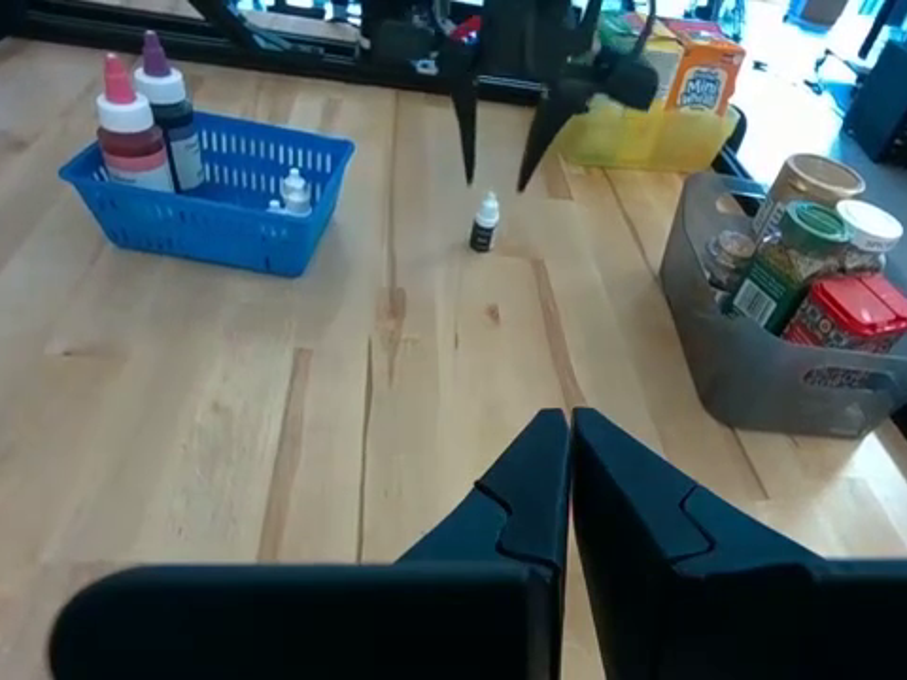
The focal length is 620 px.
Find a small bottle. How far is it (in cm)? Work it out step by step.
Location: (129, 133)
Opposite edges: (96, 133), (151, 119)
Span in the image = sqrt((151 - 96)^2 + (133 - 119)^2) = 57 px
Real span: about 3.2 cm
Depth = focal length * real span / span in the image = 620 * 3.2 / 57 = 34.8 cm
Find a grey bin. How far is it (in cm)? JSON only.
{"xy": [762, 393], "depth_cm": 37.2}
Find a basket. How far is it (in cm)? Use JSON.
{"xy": [212, 225], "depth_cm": 38.4}
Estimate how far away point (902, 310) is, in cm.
37.8
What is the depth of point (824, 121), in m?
3.53
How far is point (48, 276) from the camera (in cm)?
37.8
